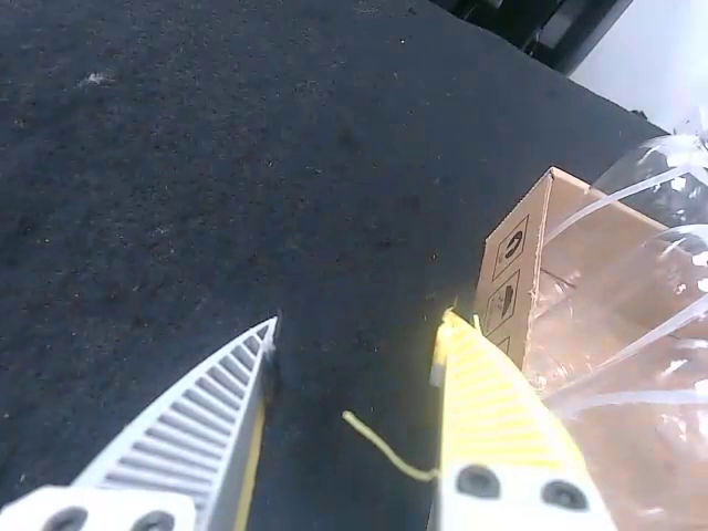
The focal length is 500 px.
### If I'm looking through this camera, how far away is point 417,199?
Options: 25.2 cm | 55.1 cm
25.2 cm

### Give the depth of point 322,94 relative to the camera.
Options: 27.5 cm | 44.1 cm
27.5 cm

### What's the camera depth reading for point 298,383?
Options: 28.2 cm | 17.9 cm
17.9 cm

### Find the real distance, not the image one, between point 298,383 and point 158,269.
Options: 11.0 cm | 6.7 cm
6.7 cm

### Estimate, in the real 3D scene, the distance from point 322,94 to point 471,355.
Options: 38.8 cm | 14.1 cm | 27.7 cm | 19.8 cm
19.8 cm

### Which is nearest the camera out of point 158,269 and point 280,18?
Options: point 158,269 | point 280,18
point 158,269

### Is distance camera to point 383,101 smaller than 12 cm?
Options: Yes | No
No

### From the camera, how far is point 471,355?
Options: 1.2 cm | 5.4 cm | 2.5 cm | 11.7 cm
11.7 cm

